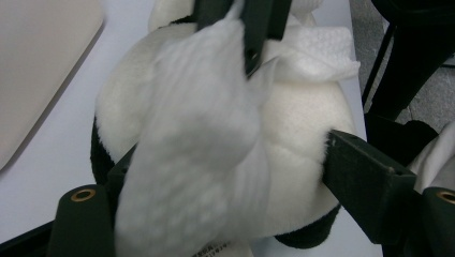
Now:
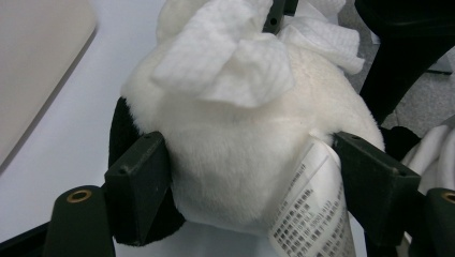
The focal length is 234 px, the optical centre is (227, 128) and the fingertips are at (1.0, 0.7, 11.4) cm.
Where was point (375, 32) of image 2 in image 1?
[387, 20]
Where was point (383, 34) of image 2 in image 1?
[397, 23]
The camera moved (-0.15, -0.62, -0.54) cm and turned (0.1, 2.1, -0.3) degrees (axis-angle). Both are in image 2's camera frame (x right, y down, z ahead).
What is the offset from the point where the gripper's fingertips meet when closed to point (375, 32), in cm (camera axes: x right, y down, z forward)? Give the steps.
Match in image 1: (387, 20)
Lens distortion: small
Without the rotation = (387, 20) rotated by (-0.1, -2.1, 0.3) degrees = (375, 24)
Disparity in y = 24 - 32 = -8 px, too small to triangulate
Estimated depth ≈ 27.9 cm
Right of the camera ≈ 17.8 cm
Down from the camera ≈ -11.6 cm
From the fingertips = (right, down, depth) - fingertips = (17.8, -11.6, 27.9) - (1.0, 0.7, 11.4) = (16.8, -12.3, 16.5) cm
Between the fingers? no
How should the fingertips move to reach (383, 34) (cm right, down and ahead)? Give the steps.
Match in image 1: (397, 23)
Lens distortion: small
Without the rotation = (397, 23) rotated by (-0.1, -2.1, 0.3) degrees = (385, 27)
Disparity in y = 27 - 34 = -7 px, too small to triangulate
Estimated depth ≈ 27.3 cm
Right of the camera ≈ 18.4 cm
Down from the camera ≈ -11.1 cm
From the fingertips = (right, down, depth) - fingertips = (18.4, -11.1, 27.3) - (1.0, 0.7, 11.4) = (17.4, -11.8, 15.9) cm
Between the fingers? no
